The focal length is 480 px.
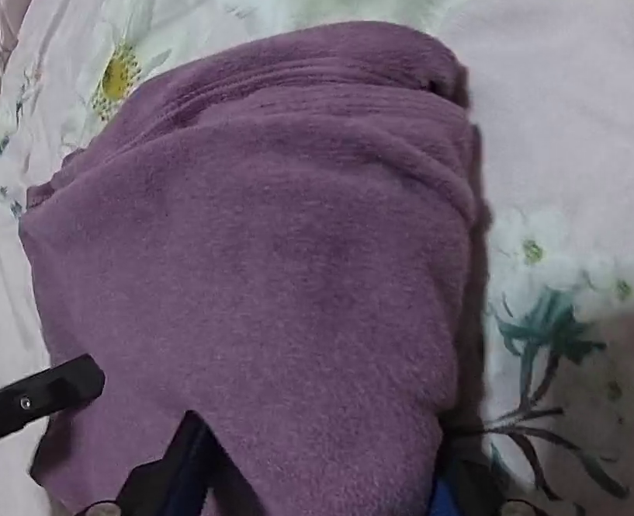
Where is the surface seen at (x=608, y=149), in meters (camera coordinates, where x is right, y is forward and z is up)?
(0.060, 0.083, 0.023)

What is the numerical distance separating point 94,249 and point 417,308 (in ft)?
0.320

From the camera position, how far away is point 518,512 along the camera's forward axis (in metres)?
0.069

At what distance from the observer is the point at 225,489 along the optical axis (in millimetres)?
99

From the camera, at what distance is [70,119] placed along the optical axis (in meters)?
0.291

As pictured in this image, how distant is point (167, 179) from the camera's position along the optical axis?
0.106 metres

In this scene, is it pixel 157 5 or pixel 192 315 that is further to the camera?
pixel 157 5

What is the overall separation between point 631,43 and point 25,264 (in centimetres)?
43.4

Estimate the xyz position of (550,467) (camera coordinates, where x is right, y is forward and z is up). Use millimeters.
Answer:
(51, 87, -44)

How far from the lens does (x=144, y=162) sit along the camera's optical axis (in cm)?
10.8

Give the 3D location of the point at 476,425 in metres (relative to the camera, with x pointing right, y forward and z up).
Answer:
(0.037, 0.100, -0.038)

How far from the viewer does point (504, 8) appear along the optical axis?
99mm

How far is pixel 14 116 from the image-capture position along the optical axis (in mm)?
419

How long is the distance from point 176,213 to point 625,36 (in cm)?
10.9

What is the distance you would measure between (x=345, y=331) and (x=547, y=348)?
44 millimetres

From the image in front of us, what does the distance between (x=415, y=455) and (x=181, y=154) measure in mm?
80

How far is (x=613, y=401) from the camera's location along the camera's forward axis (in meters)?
0.080

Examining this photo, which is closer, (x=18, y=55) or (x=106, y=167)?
(x=106, y=167)

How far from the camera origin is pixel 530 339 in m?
0.094

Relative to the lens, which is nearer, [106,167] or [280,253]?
[280,253]

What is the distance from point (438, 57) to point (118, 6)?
237mm

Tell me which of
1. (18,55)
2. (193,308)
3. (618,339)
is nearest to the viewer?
(618,339)

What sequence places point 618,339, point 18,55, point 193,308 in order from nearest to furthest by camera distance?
point 618,339 → point 193,308 → point 18,55
